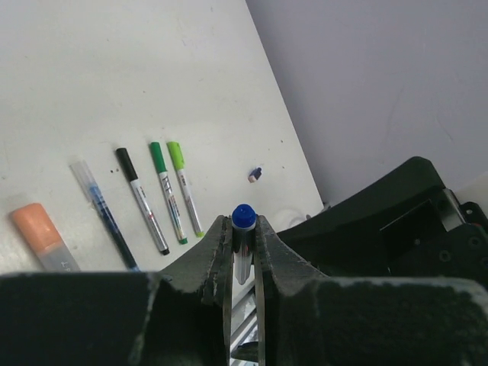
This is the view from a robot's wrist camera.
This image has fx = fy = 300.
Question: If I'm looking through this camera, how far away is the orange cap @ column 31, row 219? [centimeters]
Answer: I'd say 26.0 cm.

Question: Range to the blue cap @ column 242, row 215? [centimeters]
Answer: The camera is 11.9 cm from the blue cap @ column 242, row 215.

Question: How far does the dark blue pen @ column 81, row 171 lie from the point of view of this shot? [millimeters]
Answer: 317 mm or so.

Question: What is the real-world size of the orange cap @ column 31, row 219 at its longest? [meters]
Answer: About 0.043 m, I think.

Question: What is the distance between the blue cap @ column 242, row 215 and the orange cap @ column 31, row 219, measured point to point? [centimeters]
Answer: I get 23.4 cm.

